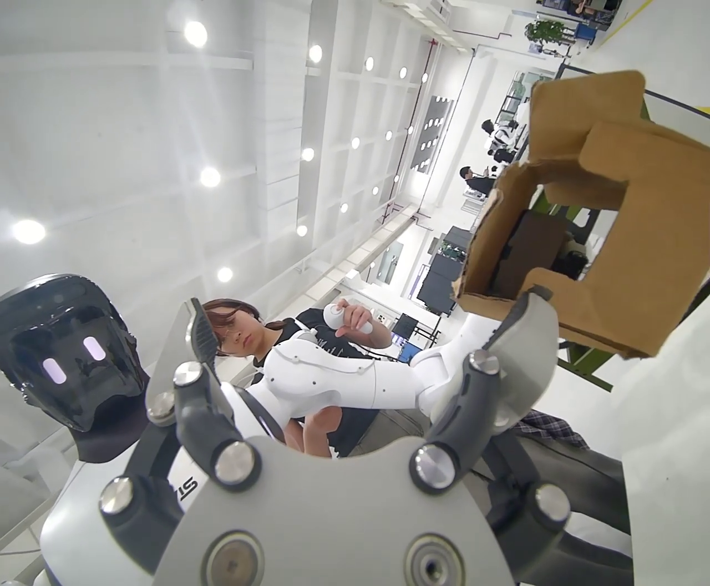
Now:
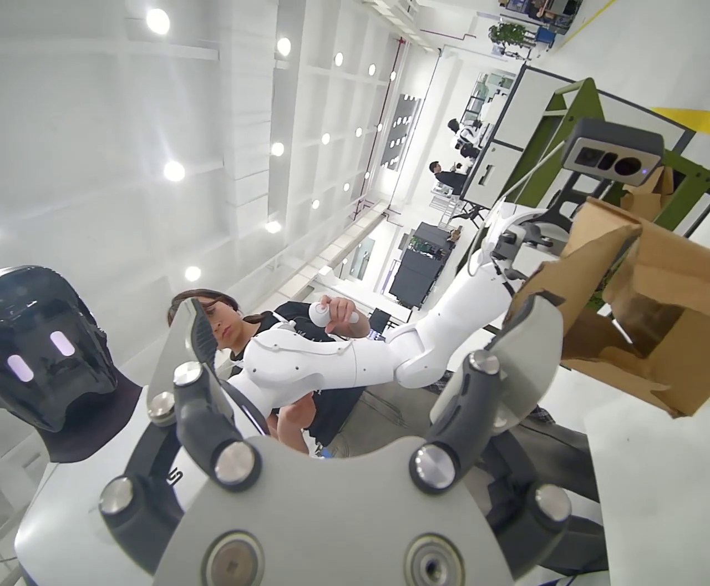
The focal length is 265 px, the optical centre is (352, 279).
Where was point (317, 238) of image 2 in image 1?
[345, 242]
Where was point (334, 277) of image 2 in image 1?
[361, 280]
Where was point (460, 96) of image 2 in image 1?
[495, 96]
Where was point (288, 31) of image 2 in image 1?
[319, 39]
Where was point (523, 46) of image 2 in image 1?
[562, 43]
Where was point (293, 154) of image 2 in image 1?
[323, 159]
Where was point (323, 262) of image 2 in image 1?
[350, 266]
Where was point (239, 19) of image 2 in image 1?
[273, 29]
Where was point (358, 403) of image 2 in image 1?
[378, 415]
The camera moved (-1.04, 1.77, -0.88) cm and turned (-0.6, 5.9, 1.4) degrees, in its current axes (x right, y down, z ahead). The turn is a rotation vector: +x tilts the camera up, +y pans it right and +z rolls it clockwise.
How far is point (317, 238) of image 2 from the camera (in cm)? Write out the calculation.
Match in image 1: (345, 242)
Lens distortion: small
Without the rotation = (345, 242) rotated by (0.6, -5.9, -1.4) degrees = (317, 239)
Shift in y = 239 - 238 = 1 px, too small to triangulate
Depth by eye ≈ 574.2 cm
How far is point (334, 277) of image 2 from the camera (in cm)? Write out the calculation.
Match in image 1: (361, 280)
Lens distortion: small
Without the rotation = (361, 280) rotated by (0.6, -5.9, -1.4) degrees = (334, 277)
Shift in x = 334 - 334 = 0 px, too small to triangulate
Depth by eye ≈ 590.0 cm
